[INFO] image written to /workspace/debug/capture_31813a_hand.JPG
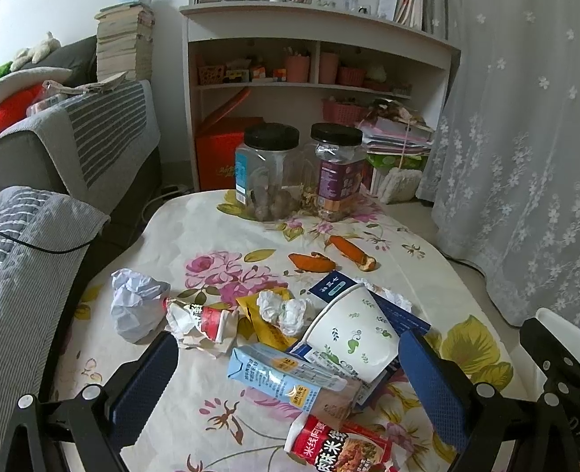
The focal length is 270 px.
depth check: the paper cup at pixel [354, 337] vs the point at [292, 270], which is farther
the point at [292, 270]
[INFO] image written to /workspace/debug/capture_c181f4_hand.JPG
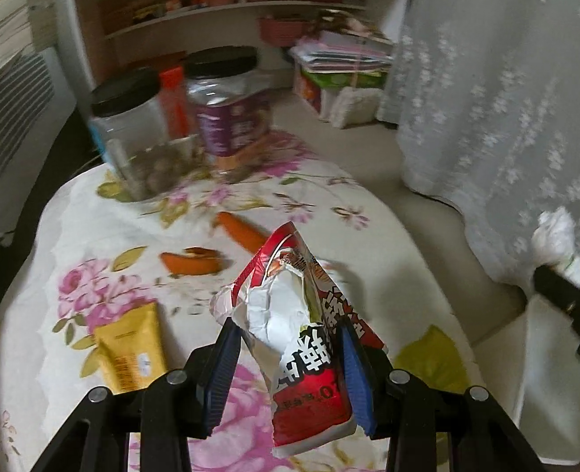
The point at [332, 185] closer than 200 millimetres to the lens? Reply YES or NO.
NO
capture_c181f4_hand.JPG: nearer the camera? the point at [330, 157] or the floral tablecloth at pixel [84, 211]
the floral tablecloth at pixel [84, 211]
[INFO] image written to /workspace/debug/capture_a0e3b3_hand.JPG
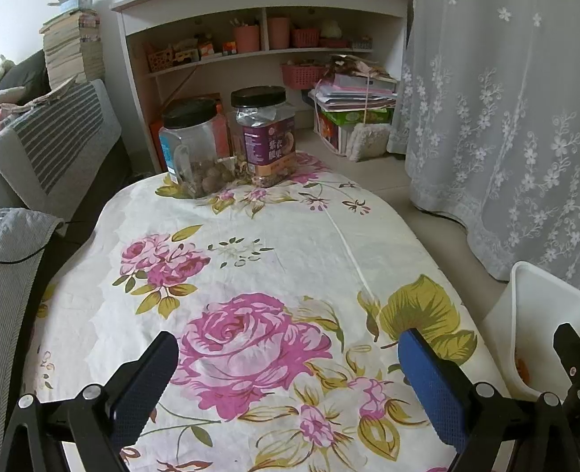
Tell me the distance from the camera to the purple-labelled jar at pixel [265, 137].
423 millimetres
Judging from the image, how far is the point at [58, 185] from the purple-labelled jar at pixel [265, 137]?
572 millimetres
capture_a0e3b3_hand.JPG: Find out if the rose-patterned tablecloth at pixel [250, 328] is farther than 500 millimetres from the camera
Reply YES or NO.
NO
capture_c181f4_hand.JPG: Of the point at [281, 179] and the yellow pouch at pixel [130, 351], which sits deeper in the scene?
the point at [281, 179]
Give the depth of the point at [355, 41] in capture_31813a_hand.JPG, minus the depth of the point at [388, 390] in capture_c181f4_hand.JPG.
672 millimetres
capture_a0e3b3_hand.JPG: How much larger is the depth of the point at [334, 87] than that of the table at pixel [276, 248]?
559 millimetres
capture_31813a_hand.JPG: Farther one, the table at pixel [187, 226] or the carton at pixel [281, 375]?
the table
